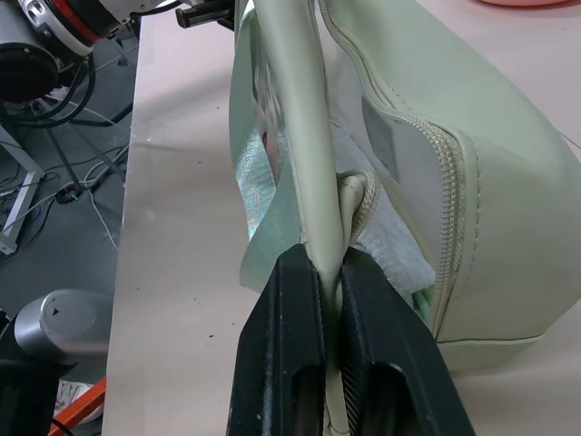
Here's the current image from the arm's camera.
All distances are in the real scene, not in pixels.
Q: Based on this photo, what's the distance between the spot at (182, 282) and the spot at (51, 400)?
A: 8.6 inches
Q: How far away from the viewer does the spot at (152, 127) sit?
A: 16.1 inches
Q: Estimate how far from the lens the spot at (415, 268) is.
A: 4.0 inches
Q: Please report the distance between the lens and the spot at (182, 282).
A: 10.5 inches
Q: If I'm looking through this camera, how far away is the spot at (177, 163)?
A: 14.2 inches
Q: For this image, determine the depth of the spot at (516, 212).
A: 3.9 inches
